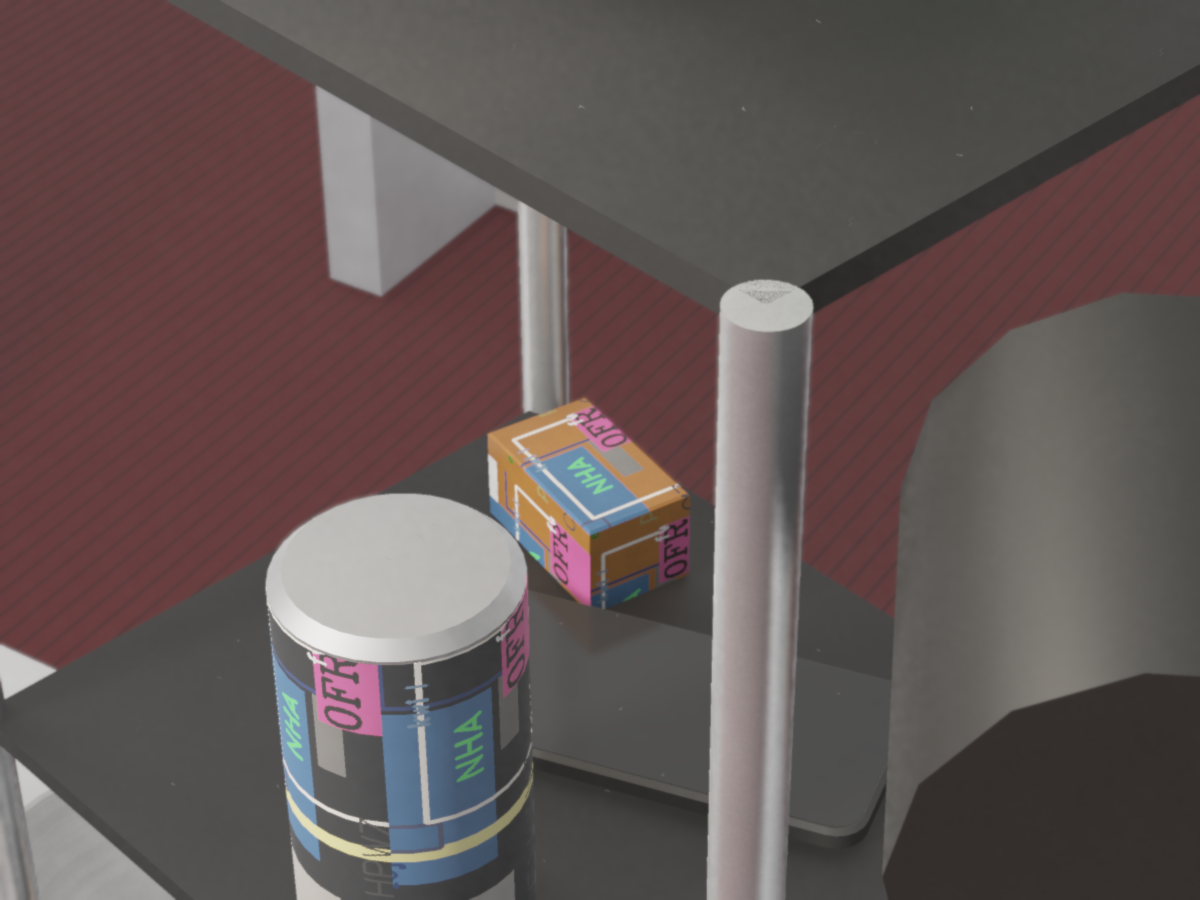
- At what distance from the camera does the point at (740, 97) appear?
A) 88.9 centimetres
B) 32.6 centimetres
C) 146.8 centimetres
D) 53.8 centimetres
- D) 53.8 centimetres
- Find the distance between the point at (186, 500) and the box seen at (589, 504).
A) 112.5 centimetres
B) 199.8 centimetres
- B) 199.8 centimetres
- Give the 3D distance separating the can seen at (405, 702) and the point at (431, 106).
A) 20.3 centimetres
B) 34.5 centimetres
- A) 20.3 centimetres
- depth of the box seen at (589, 504)
A) 243.5 centimetres
B) 145.7 centimetres
C) 52.2 centimetres
D) 87.2 centimetres
- D) 87.2 centimetres
- Which is at a greater distance from the camera, the point at (186, 500) or the can seen at (405, 702)?
A) the can seen at (405, 702)
B) the point at (186, 500)
- B) the point at (186, 500)
- Which is closer to the camera if you compare the point at (15, 683) and the point at (1185, 568)?
A) the point at (1185, 568)
B) the point at (15, 683)
- A) the point at (1185, 568)
- depth from camera for the point at (252, 71)
A) 352.9 centimetres
B) 614.5 centimetres
- A) 352.9 centimetres
